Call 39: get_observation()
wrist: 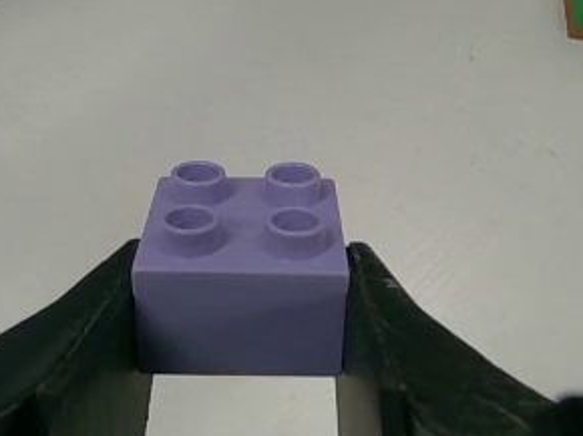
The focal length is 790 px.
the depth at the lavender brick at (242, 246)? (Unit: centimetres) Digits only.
11.8

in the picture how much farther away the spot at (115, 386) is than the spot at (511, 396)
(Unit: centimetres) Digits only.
2.9

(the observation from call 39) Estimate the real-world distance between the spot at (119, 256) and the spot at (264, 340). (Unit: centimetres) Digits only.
3.2

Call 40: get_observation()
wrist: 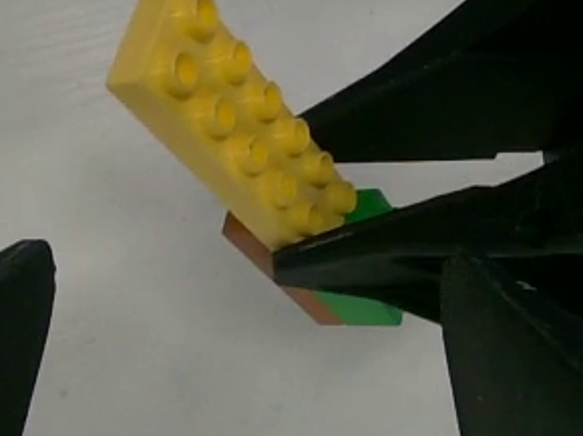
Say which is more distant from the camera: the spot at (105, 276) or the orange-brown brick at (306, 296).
spot at (105, 276)

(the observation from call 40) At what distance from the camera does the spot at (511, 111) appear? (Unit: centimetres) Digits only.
21.1

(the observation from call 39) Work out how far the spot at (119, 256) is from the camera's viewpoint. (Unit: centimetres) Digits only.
13.3

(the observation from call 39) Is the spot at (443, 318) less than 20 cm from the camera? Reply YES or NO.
NO.

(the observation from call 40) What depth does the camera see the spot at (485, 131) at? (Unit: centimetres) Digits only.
22.0

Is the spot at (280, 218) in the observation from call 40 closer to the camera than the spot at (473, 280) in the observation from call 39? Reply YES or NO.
YES.

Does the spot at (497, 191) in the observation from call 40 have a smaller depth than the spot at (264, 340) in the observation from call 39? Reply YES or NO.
NO.

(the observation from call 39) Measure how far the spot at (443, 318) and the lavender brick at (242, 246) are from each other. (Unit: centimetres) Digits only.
25.7

